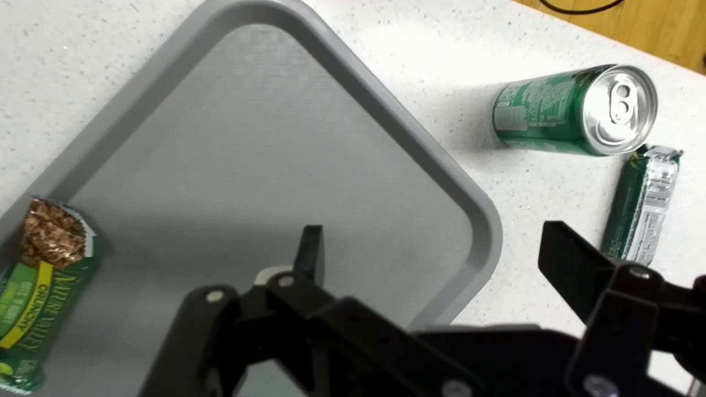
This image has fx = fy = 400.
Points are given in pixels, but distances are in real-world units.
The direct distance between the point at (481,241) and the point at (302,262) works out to 9.9 inches.
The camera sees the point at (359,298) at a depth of 13.3 inches.
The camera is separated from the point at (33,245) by 10.0 inches.
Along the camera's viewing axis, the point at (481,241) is 13.7 inches out.
